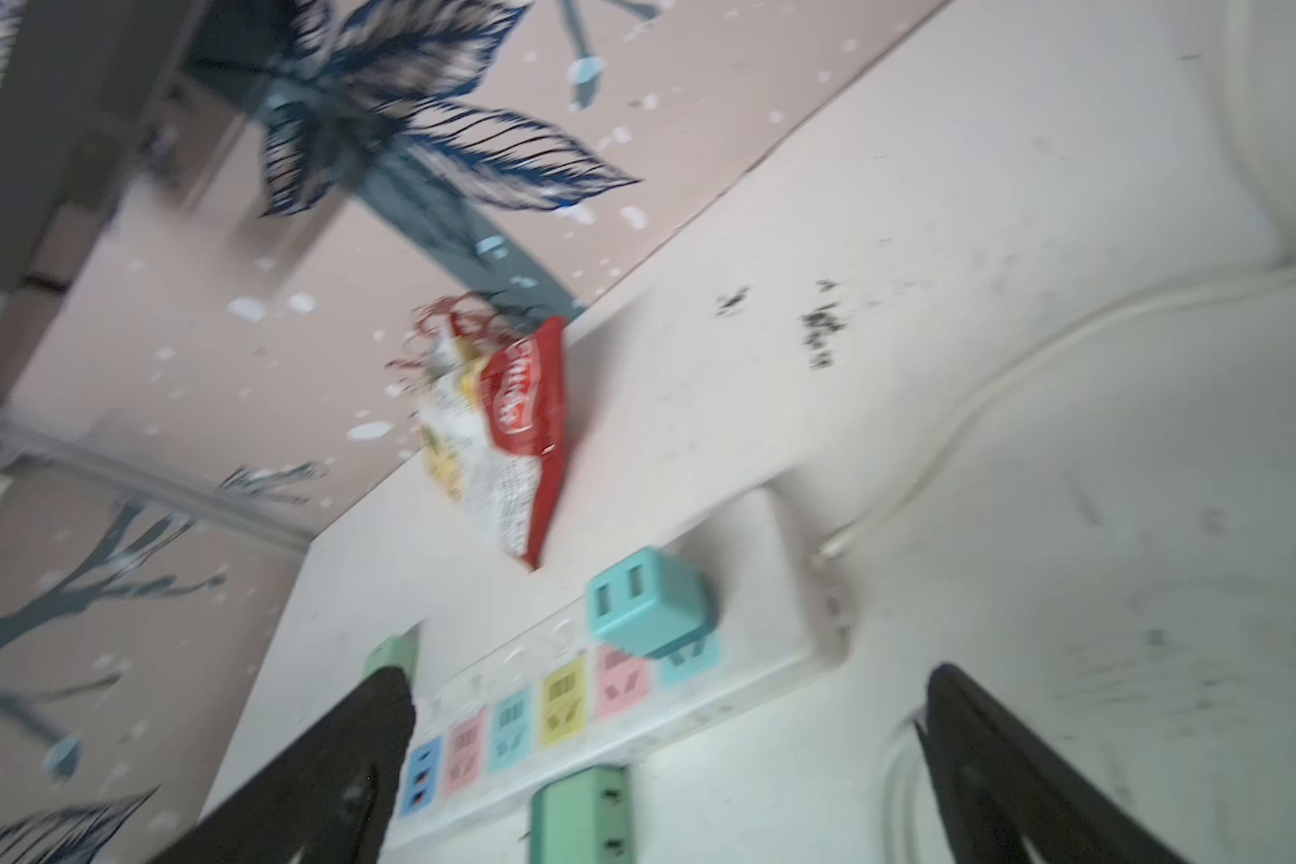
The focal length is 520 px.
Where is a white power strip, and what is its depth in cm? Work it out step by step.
Location: (554, 707)
Endpoints: (556, 613), (631, 761)
Size in pixels = sqrt((631 - 556)**2 + (761 - 613)**2) = 166 px
Real size ~ 8.5 cm
Distance = focal length * real size / size in pixels = 520 * 8.5 / 166 = 26.6 cm
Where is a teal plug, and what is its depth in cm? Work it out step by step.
Location: (651, 615)
Endpoints: (591, 633), (705, 576)
Size in pixels = sqrt((705 - 591)**2 + (633 - 576)**2) = 127 px
Real size ~ 5.5 cm
Distance = focal length * real size / size in pixels = 520 * 5.5 / 127 = 22.5 cm
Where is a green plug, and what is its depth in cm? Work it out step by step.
Location: (579, 808)
Endpoints: (531, 815), (631, 815)
Size in pixels = 631 - 531 = 100 px
Real size ~ 4.9 cm
Distance = focal length * real size / size in pixels = 520 * 4.9 / 100 = 25.5 cm
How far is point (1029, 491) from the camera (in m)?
0.207
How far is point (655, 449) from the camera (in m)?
0.371
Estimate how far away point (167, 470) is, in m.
0.745
